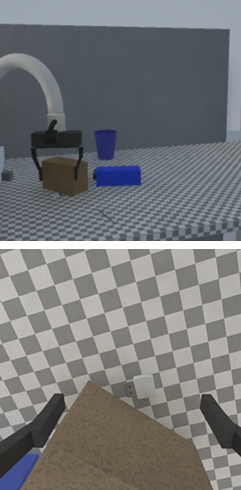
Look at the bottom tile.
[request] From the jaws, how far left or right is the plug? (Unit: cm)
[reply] 0.7 cm to the right.
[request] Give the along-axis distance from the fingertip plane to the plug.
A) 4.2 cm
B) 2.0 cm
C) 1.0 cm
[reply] A
